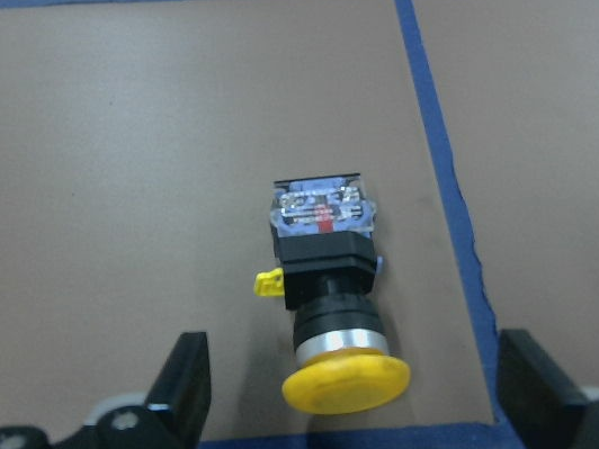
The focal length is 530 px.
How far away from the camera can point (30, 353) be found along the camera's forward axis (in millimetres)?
188

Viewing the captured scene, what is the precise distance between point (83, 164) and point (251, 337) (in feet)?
0.360

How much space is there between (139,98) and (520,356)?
0.663ft

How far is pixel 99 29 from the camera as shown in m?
0.279

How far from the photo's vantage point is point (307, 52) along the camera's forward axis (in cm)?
26.7

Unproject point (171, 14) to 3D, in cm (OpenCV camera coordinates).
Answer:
(-6.9, -11.3, 28.5)

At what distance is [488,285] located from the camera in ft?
0.650

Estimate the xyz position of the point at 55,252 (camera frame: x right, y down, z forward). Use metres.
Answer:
(-0.095, 0.011, 0.209)

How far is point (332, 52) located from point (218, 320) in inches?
5.92

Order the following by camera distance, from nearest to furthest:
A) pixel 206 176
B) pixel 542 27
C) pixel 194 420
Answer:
pixel 194 420 < pixel 206 176 < pixel 542 27

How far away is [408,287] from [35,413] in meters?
0.136

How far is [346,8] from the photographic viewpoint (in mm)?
286

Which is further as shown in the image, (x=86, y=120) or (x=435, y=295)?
(x=86, y=120)

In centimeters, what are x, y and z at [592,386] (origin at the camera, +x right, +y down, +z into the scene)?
(10.0, 5.6, 17.7)

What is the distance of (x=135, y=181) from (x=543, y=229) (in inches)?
6.70

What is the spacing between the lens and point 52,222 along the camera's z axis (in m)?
0.216

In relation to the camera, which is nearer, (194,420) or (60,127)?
(194,420)

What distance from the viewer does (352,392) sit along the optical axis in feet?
0.508

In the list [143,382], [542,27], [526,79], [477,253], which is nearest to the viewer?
[143,382]

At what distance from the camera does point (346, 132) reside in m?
0.239

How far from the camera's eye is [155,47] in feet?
0.888

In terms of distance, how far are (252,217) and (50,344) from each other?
0.087 metres

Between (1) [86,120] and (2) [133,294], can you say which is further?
(1) [86,120]
